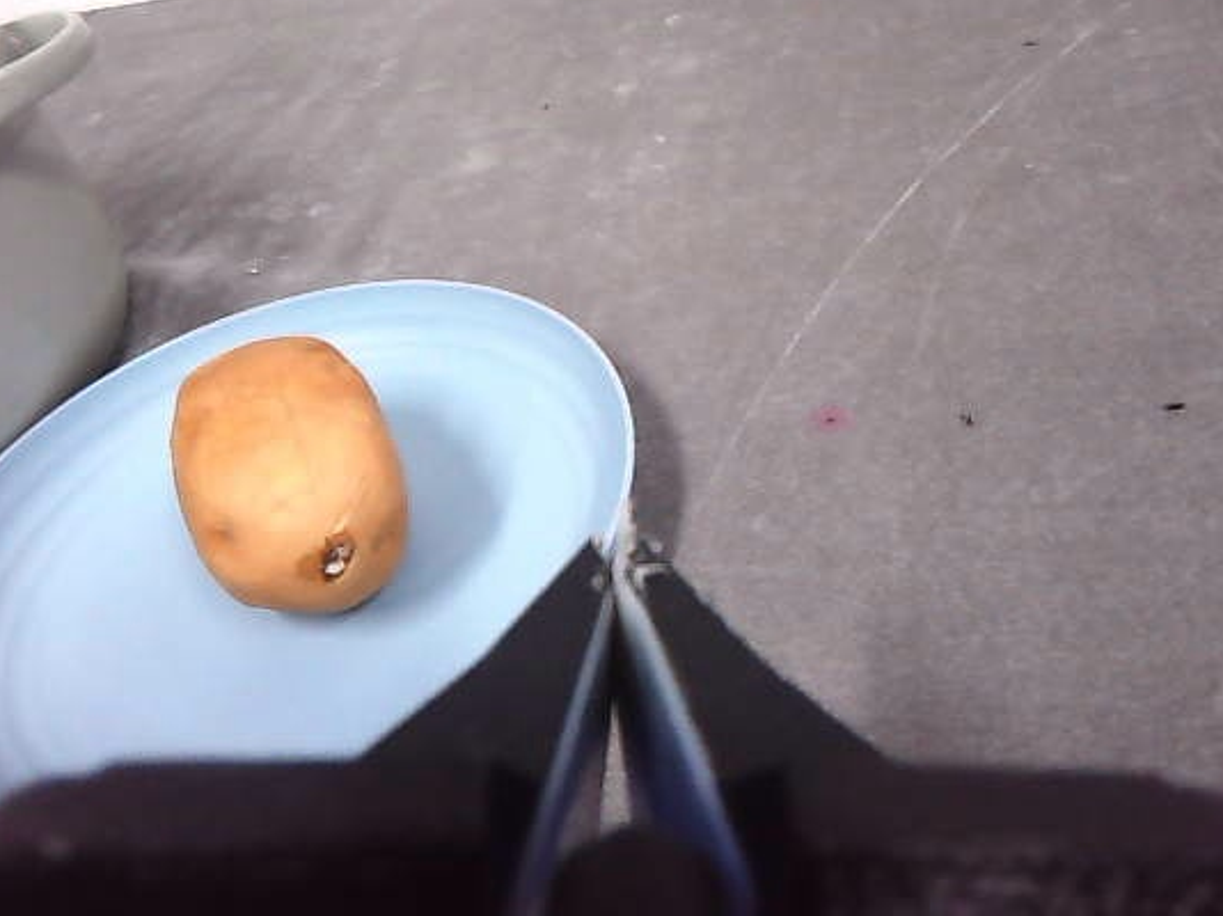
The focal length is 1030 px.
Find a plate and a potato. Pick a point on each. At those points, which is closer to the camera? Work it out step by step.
Plate: pixel (62, 640), depth ≈ 28.0 cm
Potato: pixel (287, 468), depth ≈ 24.0 cm
Depths: 24.0 < 28.0
Closer: potato
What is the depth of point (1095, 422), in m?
0.281
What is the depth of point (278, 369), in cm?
26.9
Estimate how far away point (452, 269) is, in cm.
41.0
